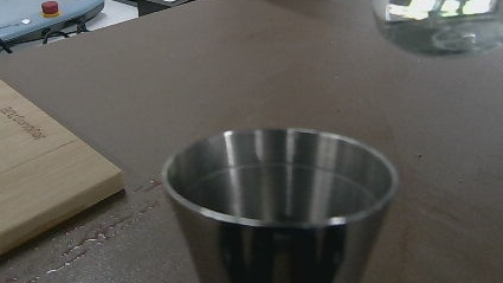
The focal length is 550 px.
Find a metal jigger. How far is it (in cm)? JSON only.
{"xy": [279, 207], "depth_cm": 13.3}
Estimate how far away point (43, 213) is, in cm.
38.4
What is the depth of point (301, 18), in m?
0.78
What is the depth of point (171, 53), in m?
0.67
